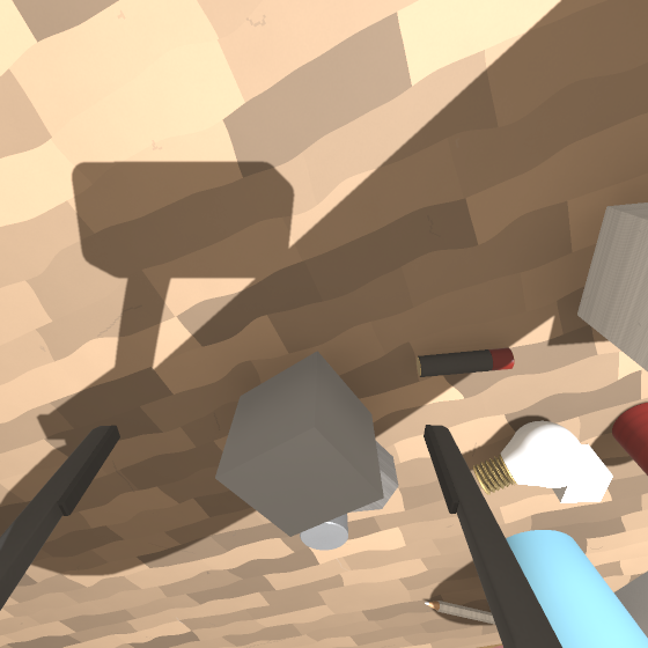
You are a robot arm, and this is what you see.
The distance from the camera to the cup seen at <574, 593> is 0.219 m.
Relative to the fingertips, the closer of the block seen at <302, 448> and the block seen at <588, 480> is the block seen at <302, 448>.
Laterally, the bulb seen at <535, 459> lies away from the gripper tips by 0.121 m to the right.
